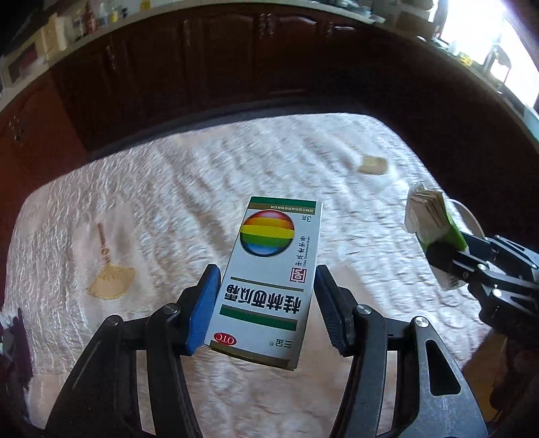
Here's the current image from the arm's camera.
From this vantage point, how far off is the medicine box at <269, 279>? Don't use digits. eleven centimetres
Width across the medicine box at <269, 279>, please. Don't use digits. five centimetres
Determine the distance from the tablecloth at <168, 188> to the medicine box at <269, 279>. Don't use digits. nineteen centimetres
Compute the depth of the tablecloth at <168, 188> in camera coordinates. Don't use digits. twenty-four centimetres
